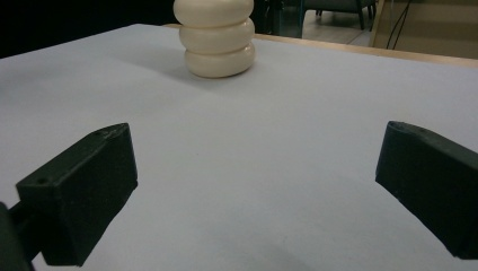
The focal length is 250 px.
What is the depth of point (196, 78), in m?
0.34
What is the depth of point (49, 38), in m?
0.65
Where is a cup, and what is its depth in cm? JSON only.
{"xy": [219, 37], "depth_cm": 29.9}
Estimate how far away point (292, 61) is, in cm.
36.8
